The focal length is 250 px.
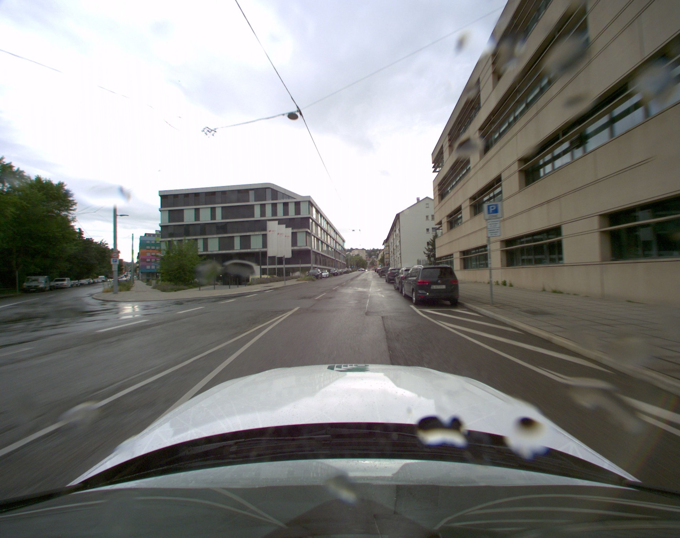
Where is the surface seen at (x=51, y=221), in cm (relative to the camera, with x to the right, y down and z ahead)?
(-4772, -734, 4135)

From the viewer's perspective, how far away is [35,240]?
40489mm

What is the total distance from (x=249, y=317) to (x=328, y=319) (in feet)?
9.41

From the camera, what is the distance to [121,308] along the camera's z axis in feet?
85.3

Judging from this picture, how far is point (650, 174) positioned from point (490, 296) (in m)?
6.14

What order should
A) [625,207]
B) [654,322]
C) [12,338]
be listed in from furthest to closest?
[625,207] > [12,338] > [654,322]

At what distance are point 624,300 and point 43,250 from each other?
65.0 meters

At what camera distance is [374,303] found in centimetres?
1123

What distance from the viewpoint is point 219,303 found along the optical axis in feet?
44.0

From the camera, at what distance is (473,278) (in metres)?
21.3

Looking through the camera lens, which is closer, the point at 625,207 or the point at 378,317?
the point at 378,317

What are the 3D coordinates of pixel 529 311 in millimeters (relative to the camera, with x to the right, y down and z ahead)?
(5499, 1280, 7589)

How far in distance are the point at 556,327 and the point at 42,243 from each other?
62588 mm

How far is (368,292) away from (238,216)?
5093 centimetres

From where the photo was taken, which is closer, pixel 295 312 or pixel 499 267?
pixel 295 312

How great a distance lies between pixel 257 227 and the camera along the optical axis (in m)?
57.7

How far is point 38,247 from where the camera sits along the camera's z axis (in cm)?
3876

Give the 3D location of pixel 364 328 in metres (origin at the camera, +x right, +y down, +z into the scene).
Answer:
(0.50, 1.54, 6.52)

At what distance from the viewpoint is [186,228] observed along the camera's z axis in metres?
59.9

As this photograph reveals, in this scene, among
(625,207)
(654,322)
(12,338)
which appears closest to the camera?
(654,322)

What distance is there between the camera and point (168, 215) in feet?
197

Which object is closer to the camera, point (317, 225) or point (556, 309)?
point (556, 309)

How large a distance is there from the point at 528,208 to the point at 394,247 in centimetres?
5537
